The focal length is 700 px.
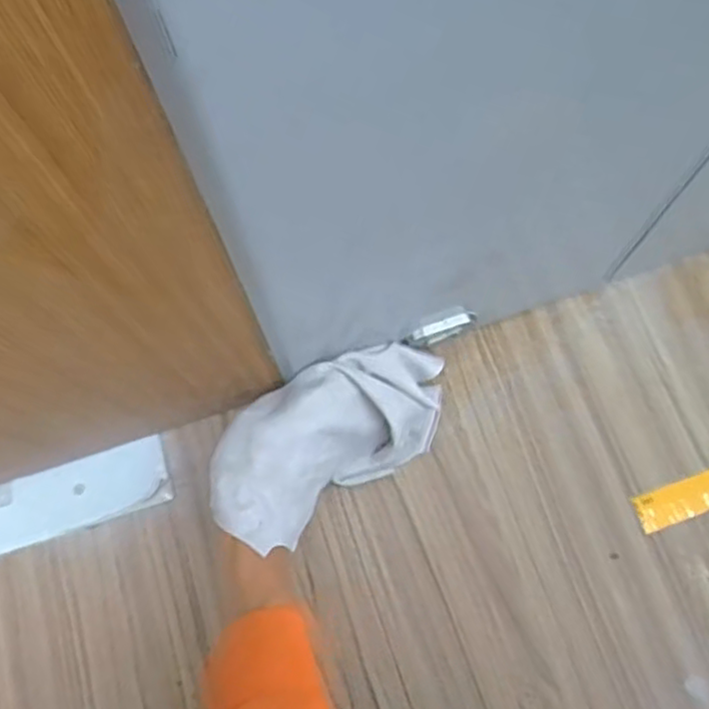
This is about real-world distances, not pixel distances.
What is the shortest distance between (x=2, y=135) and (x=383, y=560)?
437mm

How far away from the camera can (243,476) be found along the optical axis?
49.4 cm

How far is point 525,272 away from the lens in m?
0.622

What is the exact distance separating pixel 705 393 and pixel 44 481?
57.4cm

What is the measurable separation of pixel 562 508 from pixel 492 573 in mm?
80

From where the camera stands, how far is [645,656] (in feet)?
1.776

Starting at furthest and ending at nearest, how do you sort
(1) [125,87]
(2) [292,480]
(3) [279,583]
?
(2) [292,480] → (3) [279,583] → (1) [125,87]

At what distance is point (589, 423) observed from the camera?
0.601 m

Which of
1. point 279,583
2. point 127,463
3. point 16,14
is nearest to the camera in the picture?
point 16,14

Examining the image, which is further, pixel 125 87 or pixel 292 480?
pixel 292 480

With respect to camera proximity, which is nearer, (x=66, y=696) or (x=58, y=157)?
(x=58, y=157)

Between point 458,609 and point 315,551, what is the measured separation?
12.2 centimetres

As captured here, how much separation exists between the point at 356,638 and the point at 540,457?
21.3 centimetres

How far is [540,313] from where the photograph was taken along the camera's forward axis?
24.64 inches

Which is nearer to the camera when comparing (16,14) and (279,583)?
(16,14)

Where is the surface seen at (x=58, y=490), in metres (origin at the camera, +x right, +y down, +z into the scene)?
(-0.249, 0.114, 0.586)

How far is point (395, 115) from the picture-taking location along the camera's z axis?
611 mm

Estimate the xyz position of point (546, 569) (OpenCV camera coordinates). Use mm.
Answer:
(155, 174, 563)

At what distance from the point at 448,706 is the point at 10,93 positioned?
50.7cm

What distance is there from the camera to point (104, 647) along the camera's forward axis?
554 millimetres

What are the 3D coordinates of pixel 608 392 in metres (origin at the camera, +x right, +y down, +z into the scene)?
(0.222, 0.033, 0.608)

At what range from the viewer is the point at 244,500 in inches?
19.19

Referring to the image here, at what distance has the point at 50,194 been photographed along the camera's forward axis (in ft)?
0.860
